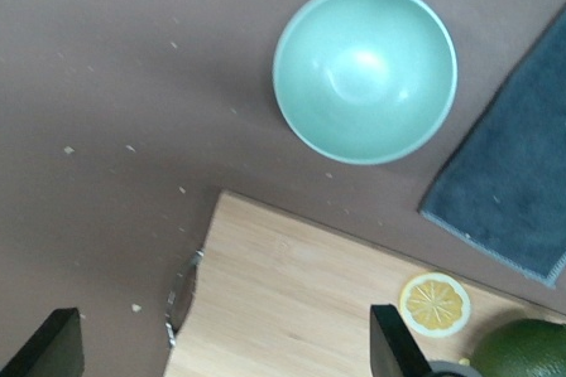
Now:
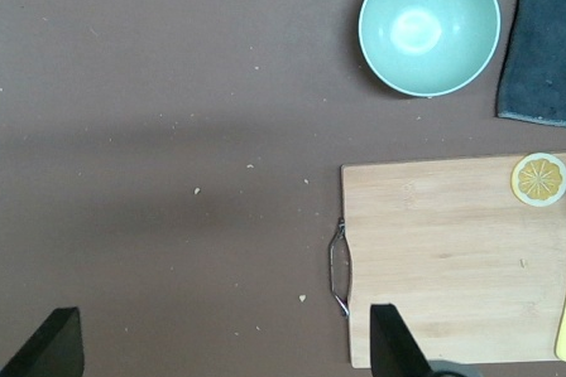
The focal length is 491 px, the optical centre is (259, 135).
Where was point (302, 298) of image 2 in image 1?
[136, 308]
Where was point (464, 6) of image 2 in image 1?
[423, 69]
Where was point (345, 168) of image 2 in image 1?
[224, 195]
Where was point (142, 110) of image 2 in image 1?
[43, 42]
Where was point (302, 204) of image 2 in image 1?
[169, 212]
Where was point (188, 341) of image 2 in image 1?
[12, 296]
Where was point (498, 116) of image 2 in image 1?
[419, 213]
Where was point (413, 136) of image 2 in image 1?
[315, 193]
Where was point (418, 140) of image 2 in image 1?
[319, 200]
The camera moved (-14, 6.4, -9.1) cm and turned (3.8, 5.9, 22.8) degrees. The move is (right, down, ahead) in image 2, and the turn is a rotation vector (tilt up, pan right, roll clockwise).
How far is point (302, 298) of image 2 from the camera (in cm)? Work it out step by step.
In image 1: (136, 308)
Lens distortion: small
Without the rotation = (136, 308) rotated by (-3.8, -5.9, -22.8) degrees = (166, 396)
Parallax in x = 166 - 302 = -136 px
Pixels from centre = 166 - 259 = -93 px
Depth = (focal length * move right - pixels from centre * move ahead) / parallax = (491 * (-14) - (-93) * (-9.1)) / (-136) = (-6874 - 846.3) / (-136) = -7720.3 / (-136) = 56.8 cm
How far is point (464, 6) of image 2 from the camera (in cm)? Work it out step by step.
In image 1: (423, 69)
Lens distortion: small
Without the rotation = (423, 69) rotated by (-3.8, -5.9, -22.8) degrees = (338, 56)
Parallax in x = 338 - 464 = -126 px
Pixels from centre = 338 - 259 = 79 px
Depth = (focal length * move right - pixels from centre * move ahead) / parallax = (491 * (-14) - 79 * (-9.1)) / (-126) = (-6874 - (-718.9)) / (-126) = -6155.1 / (-126) = 48.9 cm
